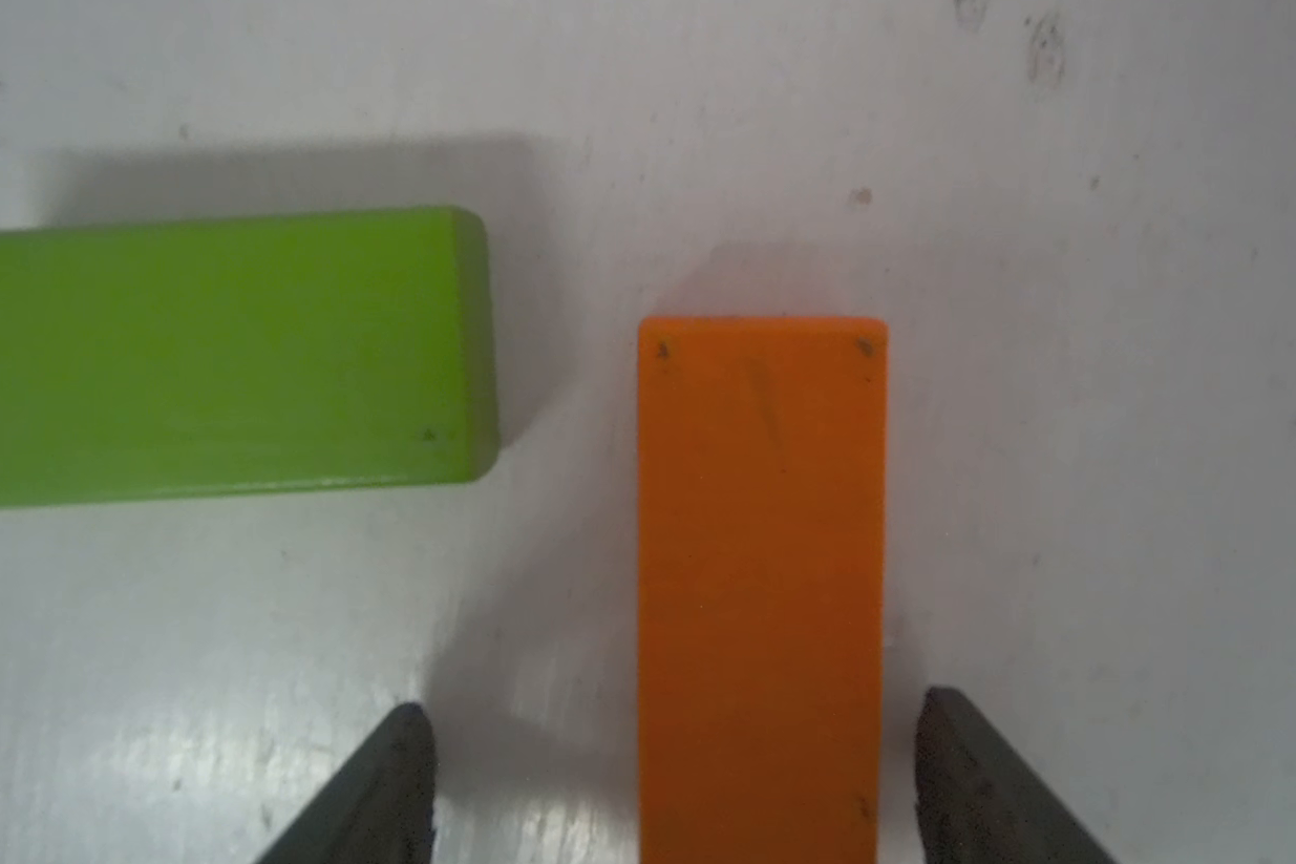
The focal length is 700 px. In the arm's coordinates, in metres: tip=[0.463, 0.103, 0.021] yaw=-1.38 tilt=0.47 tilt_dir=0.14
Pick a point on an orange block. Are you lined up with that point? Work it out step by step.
Orange block: pixel (763, 612)
Spot straight below the gripper: (651, 739)
Gap right in the image ≈ 0.011 m
Gap up in the image ≈ 0.021 m
Image right, in the arm's axes = (cos(yaw), sin(yaw)) = (cos(-1.38), sin(-1.38)) = (0.190, -0.982)
Image up, in the arm's axes = (-sin(yaw), cos(yaw)) = (0.982, 0.190)
Move = gap right × image right + gap up × image up = 0.011 × (0.190, -0.982) + 0.021 × (0.982, 0.190) = (0.023, -0.007) m
Goal = tip + move = (0.463, 0.103) + (0.023, -0.007) = (0.486, 0.096) m
Length of the move = √(0.023² + (-0.007)²) = 0.024 m
Lined up (within 0.02 m)? 0.024 ≥ 0.02, so no
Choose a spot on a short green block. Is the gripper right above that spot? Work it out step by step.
Short green block: pixel (209, 356)
Spot straight below the gripper: (651, 739)
Gap right in the image ≈ -0.051 m
Gap up in the image ≈ 0.048 m
Image right, in the arm's axes = (cos(yaw), sin(yaw)) = (cos(-1.38), sin(-1.38)) = (0.190, -0.982)
Image up, in the arm's axes = (-sin(yaw), cos(yaw)) = (0.982, 0.190)
Move = gap right × image right + gap up × image up = -0.051 × (0.190, -0.982) + 0.048 × (0.982, 0.190) = (0.037, 0.059) m
Goal = tip + move = (0.463, 0.103) + (0.037, 0.059) = (0.500, 0.162) m
Length of the move = √(0.037² + 0.059²) = 0.070 m
Lined up (within 0.02 m)? 0.070 ≥ 0.02, so no
